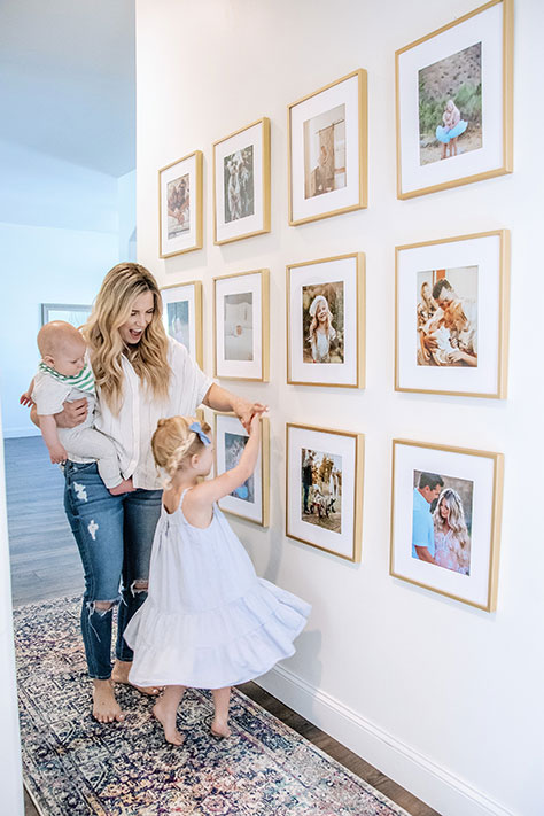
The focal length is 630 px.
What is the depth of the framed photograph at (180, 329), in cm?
272.3
